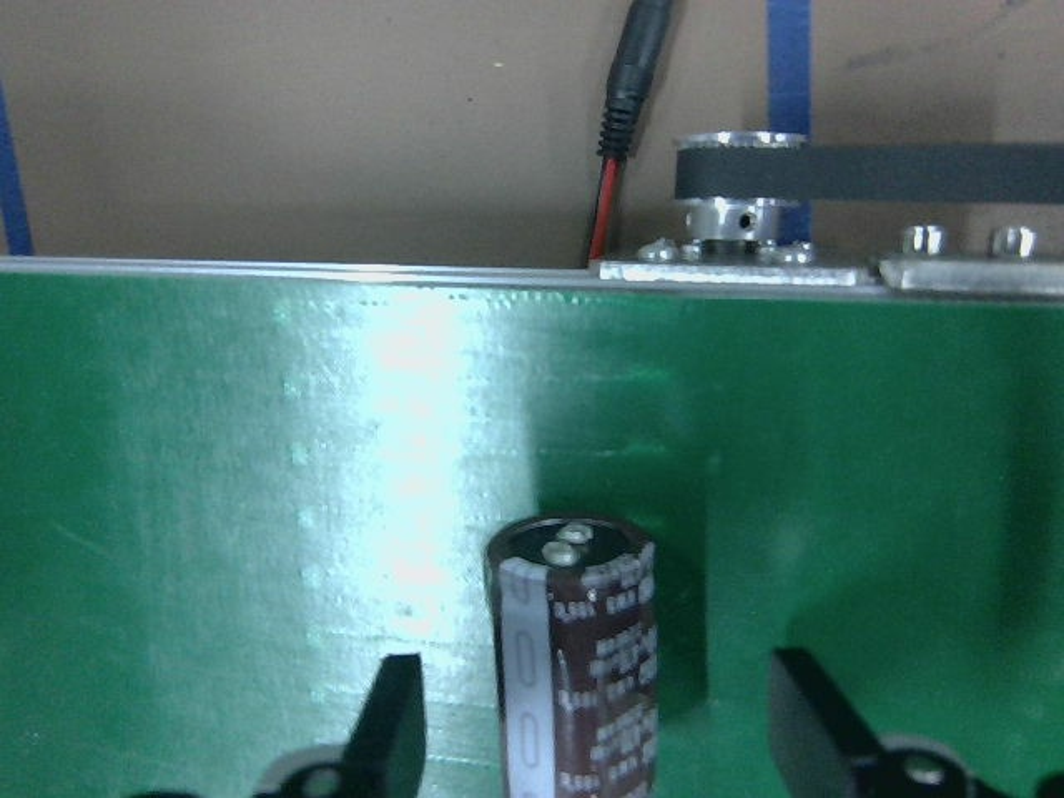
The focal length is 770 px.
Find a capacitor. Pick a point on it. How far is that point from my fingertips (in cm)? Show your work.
Where the fingertips would meet: pixel (593, 682), depth ~ 16.0 cm
Capacitor: pixel (574, 667), depth ~ 13.5 cm
Forward = object depth - fingertip depth = 13.5 - 16.0 = -2.5 cm
Right of the fingertips ~ -0.5 cm
Down from the fingertips ~ -1.2 cm
Straight-line distance = sqrt(forward**2 + right**2 + down**2) = sqrt((-2.5)**2 + (-0.5)**2 + (-1.2)**2) = 2.8 cm
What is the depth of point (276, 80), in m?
0.222
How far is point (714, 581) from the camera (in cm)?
15.1
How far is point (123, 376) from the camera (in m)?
0.174
